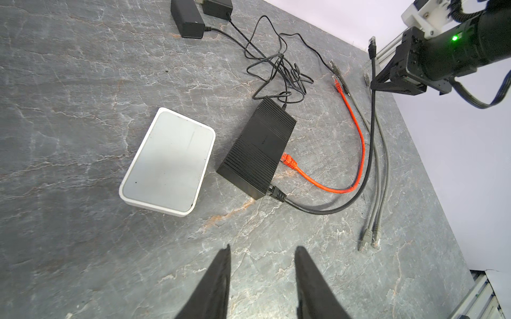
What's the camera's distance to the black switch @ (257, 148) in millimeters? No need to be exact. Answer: 248 mm.
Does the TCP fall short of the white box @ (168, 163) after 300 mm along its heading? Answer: No.
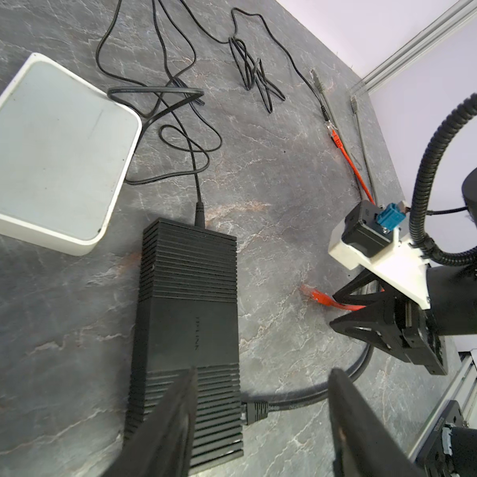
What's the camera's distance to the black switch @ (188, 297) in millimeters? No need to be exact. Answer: 179 mm.
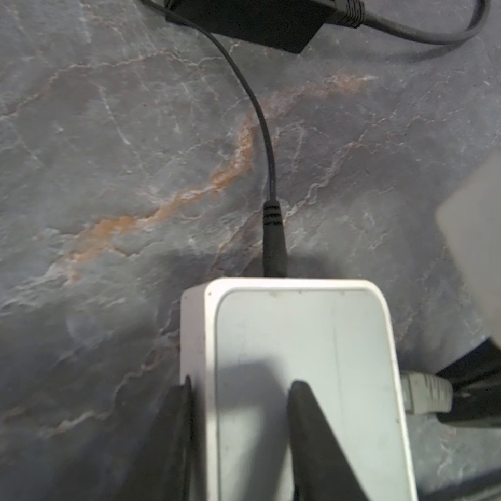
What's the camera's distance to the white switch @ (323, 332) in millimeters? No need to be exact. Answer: 101 mm.
